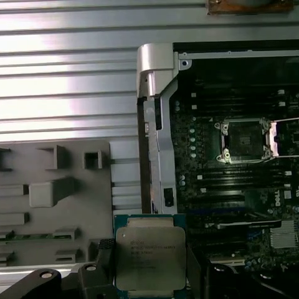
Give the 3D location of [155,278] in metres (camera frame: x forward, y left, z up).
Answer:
(0.148, -0.004, -0.078)

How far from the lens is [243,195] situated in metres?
0.422

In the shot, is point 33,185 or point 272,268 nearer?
point 33,185

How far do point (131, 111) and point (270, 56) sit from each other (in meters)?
0.231

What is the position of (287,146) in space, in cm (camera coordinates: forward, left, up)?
(43.4, -23.6, 0.6)

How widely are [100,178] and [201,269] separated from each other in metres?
0.322

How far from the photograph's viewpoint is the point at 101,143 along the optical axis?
42.5 cm

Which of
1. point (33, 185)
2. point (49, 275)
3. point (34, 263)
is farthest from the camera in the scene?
point (34, 263)

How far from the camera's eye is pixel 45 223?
1.336ft

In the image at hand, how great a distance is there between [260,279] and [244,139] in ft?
1.134

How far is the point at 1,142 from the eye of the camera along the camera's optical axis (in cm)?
41.8

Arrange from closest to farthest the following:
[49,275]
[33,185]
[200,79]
[49,275] < [33,185] < [200,79]

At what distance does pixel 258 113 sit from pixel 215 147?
0.095 metres

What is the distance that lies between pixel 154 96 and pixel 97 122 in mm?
179

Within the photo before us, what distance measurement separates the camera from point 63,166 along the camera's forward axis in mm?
415

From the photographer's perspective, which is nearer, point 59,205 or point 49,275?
point 49,275

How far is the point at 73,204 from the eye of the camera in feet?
1.356

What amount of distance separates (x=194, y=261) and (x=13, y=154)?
1.261 ft

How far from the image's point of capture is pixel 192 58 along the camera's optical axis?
0.274m

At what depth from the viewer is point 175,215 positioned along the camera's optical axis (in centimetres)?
16.2

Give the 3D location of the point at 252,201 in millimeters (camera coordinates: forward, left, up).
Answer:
(424, -173, -88)

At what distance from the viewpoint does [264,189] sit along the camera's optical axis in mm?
426

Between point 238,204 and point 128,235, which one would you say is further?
point 238,204
